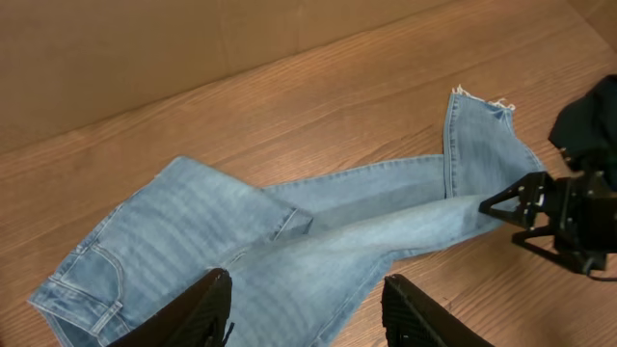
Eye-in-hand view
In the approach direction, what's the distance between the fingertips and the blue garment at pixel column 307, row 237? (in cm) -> 34.7cm
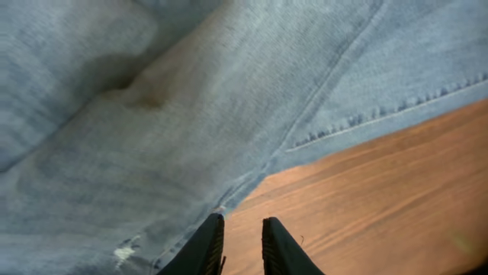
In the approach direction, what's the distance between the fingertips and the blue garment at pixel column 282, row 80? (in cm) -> 14.2cm
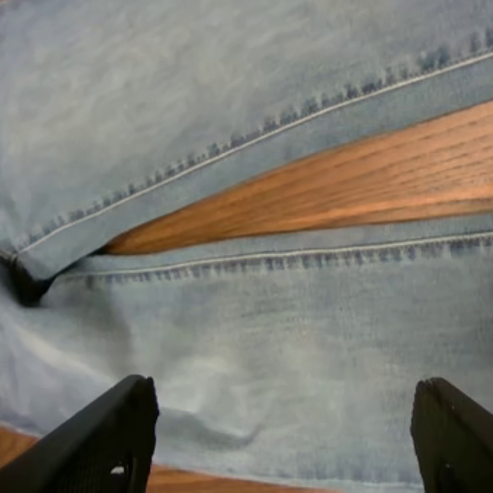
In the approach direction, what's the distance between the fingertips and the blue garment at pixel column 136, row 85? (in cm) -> 29.2cm
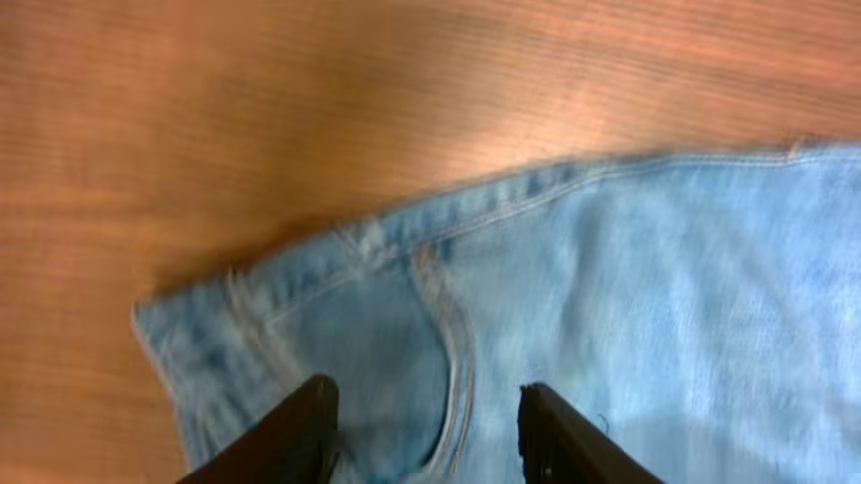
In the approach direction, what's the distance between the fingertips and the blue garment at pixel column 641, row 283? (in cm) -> 8.0cm
